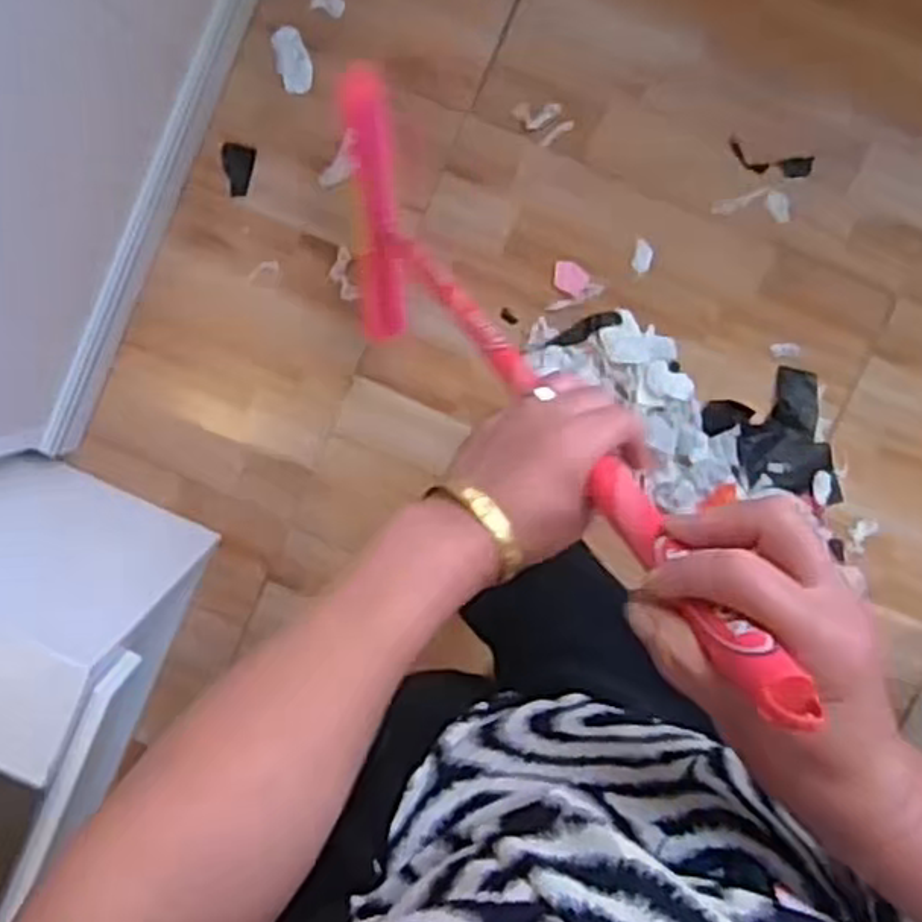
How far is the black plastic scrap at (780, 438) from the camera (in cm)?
126.1
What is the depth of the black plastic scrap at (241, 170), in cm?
130.2
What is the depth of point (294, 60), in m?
1.289
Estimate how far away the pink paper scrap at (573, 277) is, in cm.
127.0
